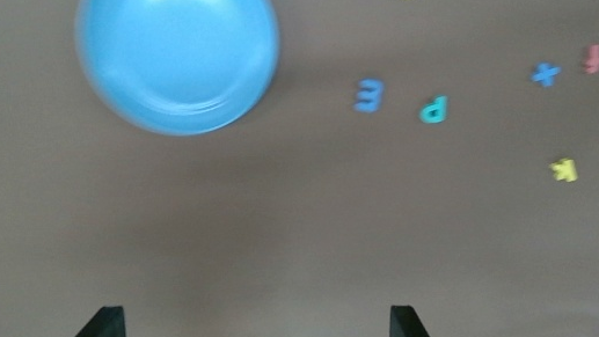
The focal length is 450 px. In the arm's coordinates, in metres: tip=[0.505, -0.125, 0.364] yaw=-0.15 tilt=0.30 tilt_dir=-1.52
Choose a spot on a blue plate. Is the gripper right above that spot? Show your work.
Blue plate: pixel (176, 31)
Where the gripper would land: (256, 83)
Offset right in the image ≈ -0.083 m
Offset up in the image ≈ 0.055 m
Image right, in the arm's axes = (cos(yaw), sin(yaw)) = (cos(-0.15), sin(-0.15)) = (0.989, -0.149)
Image up, in the arm's axes = (-sin(yaw), cos(yaw)) = (0.149, 0.989)
Move = offset right × image right + offset up × image up = -0.083 × (0.989, -0.149) + 0.055 × (0.149, 0.989) = (-0.074, 0.067) m
Target = tip + move = (0.505, -0.125) + (-0.074, 0.067) = (0.431, -0.058) m
Distance to move = √((-0.074)² + 0.067²) = 0.100 m
Lined up (within 0.02 m)? 0.100 ≥ 0.02, so no
